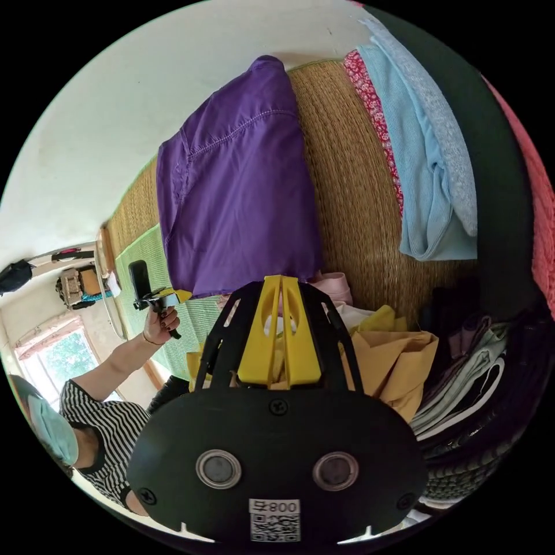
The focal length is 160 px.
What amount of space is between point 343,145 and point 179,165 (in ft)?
0.86

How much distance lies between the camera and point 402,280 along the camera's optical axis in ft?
0.64

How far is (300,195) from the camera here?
157 mm

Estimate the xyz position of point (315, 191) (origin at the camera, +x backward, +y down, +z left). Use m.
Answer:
(-0.203, -0.126, -0.050)

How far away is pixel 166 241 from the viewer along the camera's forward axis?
9.49 inches

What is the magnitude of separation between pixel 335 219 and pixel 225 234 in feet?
0.50

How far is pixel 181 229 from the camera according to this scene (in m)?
0.23

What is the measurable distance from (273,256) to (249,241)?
3.7cm

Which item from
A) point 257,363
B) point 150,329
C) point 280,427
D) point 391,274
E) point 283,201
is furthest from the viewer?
point 150,329

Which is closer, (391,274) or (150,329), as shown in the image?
(391,274)

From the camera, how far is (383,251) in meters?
0.19

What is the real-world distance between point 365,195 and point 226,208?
0.19m

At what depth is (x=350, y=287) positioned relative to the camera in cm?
22.4

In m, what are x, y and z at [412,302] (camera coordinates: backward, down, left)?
(-0.195, 0.030, -0.201)

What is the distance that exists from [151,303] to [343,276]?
33.7cm

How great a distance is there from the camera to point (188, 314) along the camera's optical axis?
1.239 ft

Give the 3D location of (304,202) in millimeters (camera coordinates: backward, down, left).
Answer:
(-160, -85, -26)

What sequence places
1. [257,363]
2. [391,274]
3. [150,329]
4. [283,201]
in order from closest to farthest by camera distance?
[257,363], [283,201], [391,274], [150,329]

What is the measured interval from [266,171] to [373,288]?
0.21m

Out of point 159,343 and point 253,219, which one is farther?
point 159,343

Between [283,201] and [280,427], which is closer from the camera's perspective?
[280,427]

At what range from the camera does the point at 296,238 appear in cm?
16.8

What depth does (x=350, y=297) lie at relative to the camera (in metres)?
0.21
